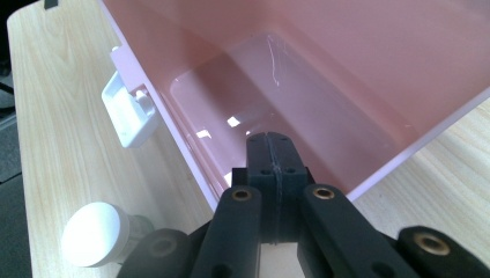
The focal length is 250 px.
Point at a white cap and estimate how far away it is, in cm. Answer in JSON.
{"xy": [96, 234], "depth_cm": 16.3}
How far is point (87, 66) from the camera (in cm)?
31.6
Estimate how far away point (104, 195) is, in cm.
23.3
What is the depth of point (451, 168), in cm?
20.4
